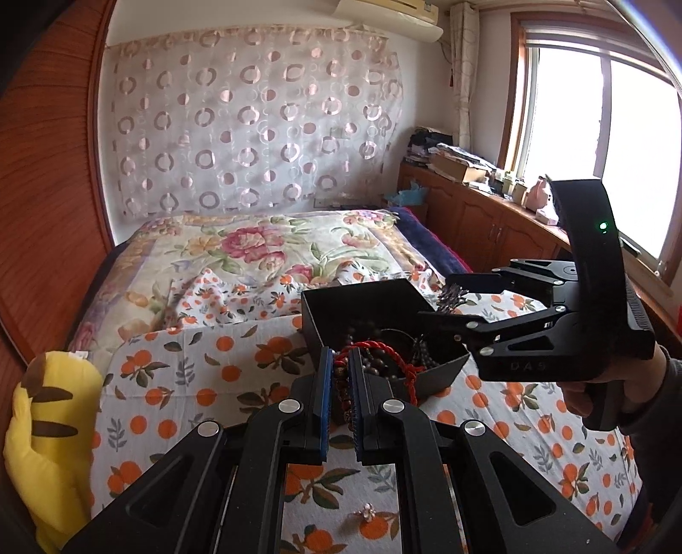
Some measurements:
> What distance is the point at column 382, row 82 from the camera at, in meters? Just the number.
1.587
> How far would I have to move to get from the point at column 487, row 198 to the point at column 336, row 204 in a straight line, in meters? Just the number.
1.222
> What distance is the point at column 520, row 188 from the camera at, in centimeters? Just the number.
135.2
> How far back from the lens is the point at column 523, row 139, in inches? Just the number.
54.8
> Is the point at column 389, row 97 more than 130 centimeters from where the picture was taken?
Yes.
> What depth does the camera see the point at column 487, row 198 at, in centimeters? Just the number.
135.6
